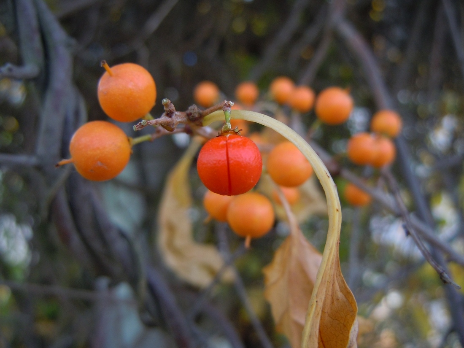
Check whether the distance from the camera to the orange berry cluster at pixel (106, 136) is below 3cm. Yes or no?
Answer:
No
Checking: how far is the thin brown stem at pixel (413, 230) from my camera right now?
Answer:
6.0cm
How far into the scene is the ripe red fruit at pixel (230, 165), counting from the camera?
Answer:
4.8cm
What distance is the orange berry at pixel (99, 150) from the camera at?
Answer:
5.1cm
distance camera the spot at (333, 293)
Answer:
5.1cm
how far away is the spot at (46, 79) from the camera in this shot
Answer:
6.6cm
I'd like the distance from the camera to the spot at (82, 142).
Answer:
5.2cm
